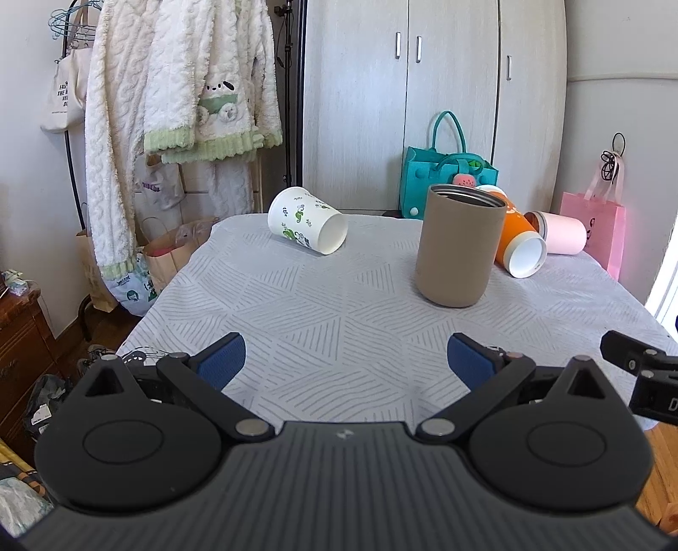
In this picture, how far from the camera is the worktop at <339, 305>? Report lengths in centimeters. 28.4
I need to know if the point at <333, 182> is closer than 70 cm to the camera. nope
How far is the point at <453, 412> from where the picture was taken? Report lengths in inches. 2.5
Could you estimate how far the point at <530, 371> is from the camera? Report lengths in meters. 0.078
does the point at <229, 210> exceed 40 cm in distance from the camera yep
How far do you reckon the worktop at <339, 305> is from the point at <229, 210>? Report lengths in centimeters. 89.1
